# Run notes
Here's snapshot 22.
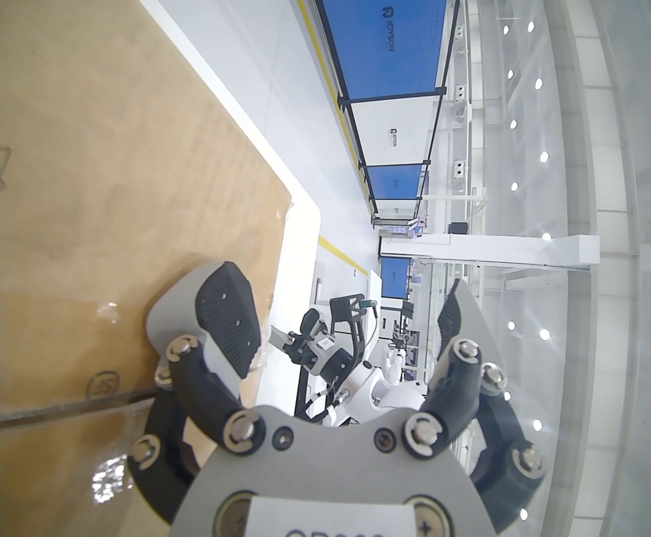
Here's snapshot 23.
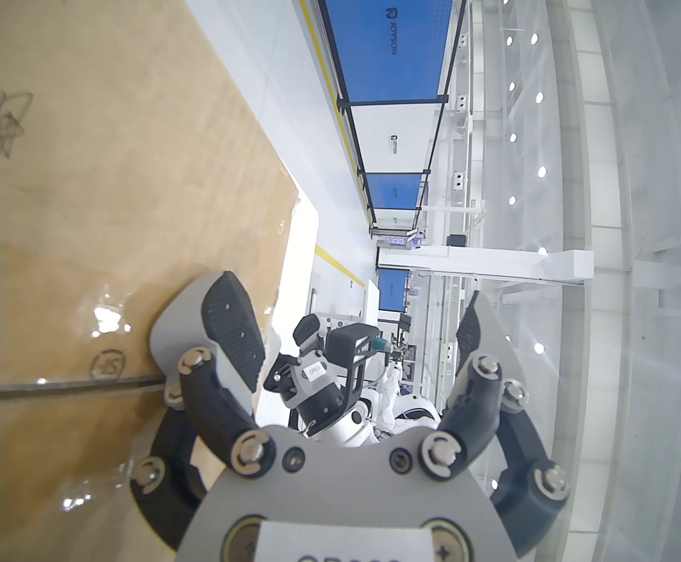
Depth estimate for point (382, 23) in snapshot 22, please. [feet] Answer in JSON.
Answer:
{"estimate_ft": 6.0}
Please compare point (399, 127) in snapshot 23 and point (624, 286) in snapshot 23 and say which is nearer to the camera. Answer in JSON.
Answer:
{"estimate": "point (399, 127) in snapshot 23"}
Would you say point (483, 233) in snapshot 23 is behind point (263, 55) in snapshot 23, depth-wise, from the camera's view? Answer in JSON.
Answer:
{"estimate": true}
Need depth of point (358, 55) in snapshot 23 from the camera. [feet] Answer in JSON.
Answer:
{"estimate_ft": 7.0}
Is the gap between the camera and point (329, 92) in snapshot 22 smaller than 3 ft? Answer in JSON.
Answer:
{"estimate": false}
